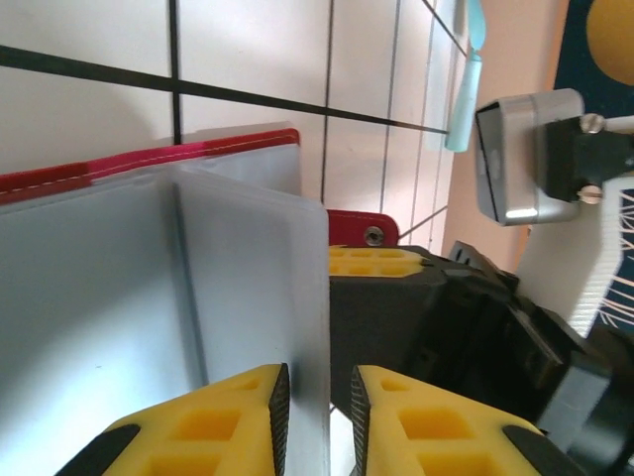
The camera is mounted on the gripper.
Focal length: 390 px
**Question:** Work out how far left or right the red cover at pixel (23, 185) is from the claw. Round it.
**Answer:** For the fingers to line up with the red cover at pixel (23, 185), the hand should shift 0.06 m left.

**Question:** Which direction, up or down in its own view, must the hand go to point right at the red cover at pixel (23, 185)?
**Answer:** In the camera picture, the jaws need to travel toward the red cover at pixel (23, 185) by going up.

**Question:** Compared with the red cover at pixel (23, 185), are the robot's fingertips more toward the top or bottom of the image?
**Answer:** The robot's fingertips are closer to the bottom edge than the red cover at pixel (23, 185).

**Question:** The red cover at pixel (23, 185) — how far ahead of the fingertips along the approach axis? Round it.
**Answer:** The forward offset of the red cover at pixel (23, 185) from the gripper's fingertips along the gripper's axis is 0.01 m.

